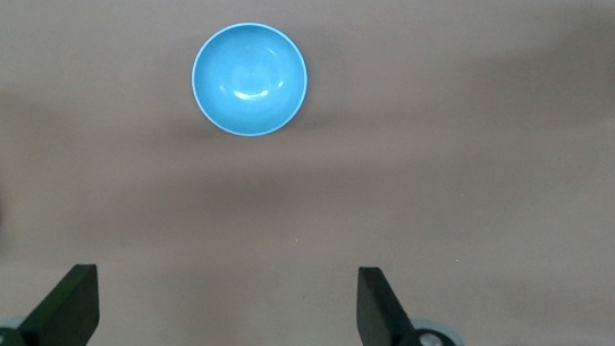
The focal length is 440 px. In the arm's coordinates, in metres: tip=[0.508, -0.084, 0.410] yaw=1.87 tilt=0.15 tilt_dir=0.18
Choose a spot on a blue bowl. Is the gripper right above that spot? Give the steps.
Blue bowl: at (250, 72)
Where the gripper would land: (254, 85)
Error right in the picture: about -0.005 m
Error up in the picture: about 0.018 m
Picture right, in the arm's axes = (cos(yaw), sin(yaw)) = (cos(1.87), sin(1.87)) = (-0.295, 0.956)
Picture up, in the arm's axes = (-sin(yaw), cos(yaw)) = (-0.956, -0.295)
Move = error right * picture right + error up * picture up = -0.005 * (-0.295, 0.956) + 0.018 * (-0.956, -0.295) = (-0.016, -0.010) m
New position = tip + move = (0.508, -0.084) + (-0.016, -0.010) = (0.492, -0.094) m
Distance to move = sqrt((-0.016)^2 + (-0.010)^2) = 0.019 m
Lined up (within 0.02 m)? 0.019 < 0.02, so yes
